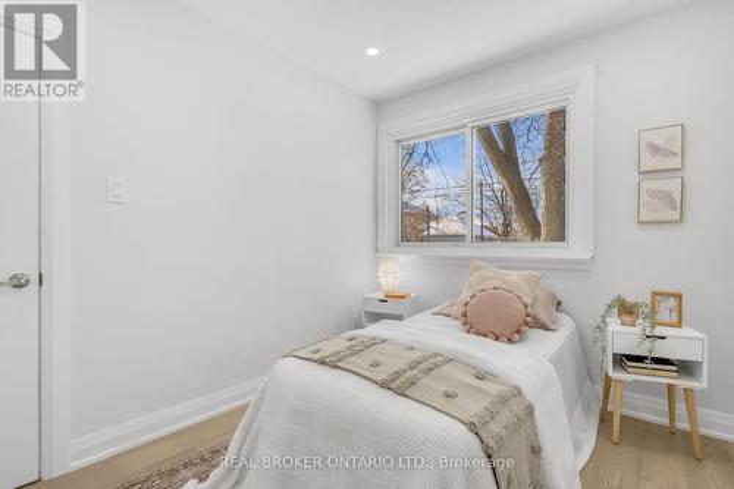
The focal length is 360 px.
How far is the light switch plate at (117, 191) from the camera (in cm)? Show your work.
Opposite edges: (116, 176), (116, 203)
Physical size ≈ 14.1 cm
Apparent size = 203 - 176 = 27 px
Depth = focal length · physical size / apparent size = 360 · 14.1 / 27 = 188.0 cm
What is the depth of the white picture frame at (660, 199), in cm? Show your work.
Opposite edges: (661, 177), (660, 222)
Physical size ≈ 27.4 cm
Apparent size = √((661 - 660)² + (222 - 177)²) = 45 px
Depth = focal length · physical size / apparent size = 360 · 27.4 / 45 = 219.2 cm
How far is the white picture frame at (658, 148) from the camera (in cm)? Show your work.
Opposite edges: (661, 126), (661, 171)
Physical size ≈ 27.1 cm
Apparent size = 171 - 126 = 45 px
Depth = focal length · physical size / apparent size = 360 · 27.1 / 45 = 216.8 cm
